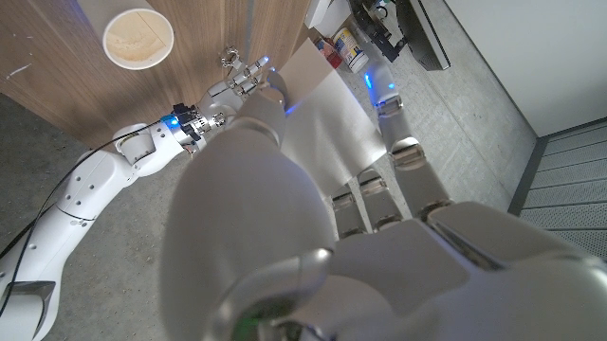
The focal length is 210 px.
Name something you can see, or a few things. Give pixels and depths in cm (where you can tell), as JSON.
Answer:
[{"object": "cup", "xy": [139, 38], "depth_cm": 31.7}, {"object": "cube", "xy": [326, 104]}]

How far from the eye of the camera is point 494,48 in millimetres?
1729

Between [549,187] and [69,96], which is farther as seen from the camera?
[549,187]

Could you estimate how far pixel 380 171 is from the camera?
3.855 ft

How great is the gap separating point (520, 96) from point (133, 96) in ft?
8.598

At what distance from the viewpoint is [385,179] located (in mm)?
1174

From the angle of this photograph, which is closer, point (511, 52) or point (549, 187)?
point (549, 187)

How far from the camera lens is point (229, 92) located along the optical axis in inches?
19.70

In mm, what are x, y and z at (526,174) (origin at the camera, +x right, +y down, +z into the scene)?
(1713, -44, 1619)

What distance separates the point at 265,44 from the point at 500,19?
201.3cm

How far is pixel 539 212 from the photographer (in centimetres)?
132.3

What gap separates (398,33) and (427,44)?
2.761ft

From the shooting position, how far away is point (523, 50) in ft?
5.327

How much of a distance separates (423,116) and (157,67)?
146.2 cm

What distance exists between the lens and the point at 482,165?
59.28 inches

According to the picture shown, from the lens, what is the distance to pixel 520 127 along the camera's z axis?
179.9 cm

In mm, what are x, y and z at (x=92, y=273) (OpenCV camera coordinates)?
(-684, 274, 678)

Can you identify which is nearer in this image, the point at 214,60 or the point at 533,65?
the point at 214,60
